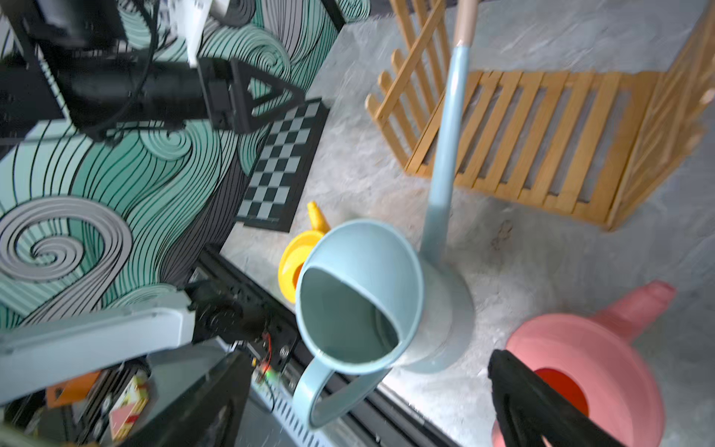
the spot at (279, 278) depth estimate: 343 mm
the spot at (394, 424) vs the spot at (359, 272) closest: the spot at (359, 272)
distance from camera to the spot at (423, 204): 415 mm
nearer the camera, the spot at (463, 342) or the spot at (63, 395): the spot at (463, 342)
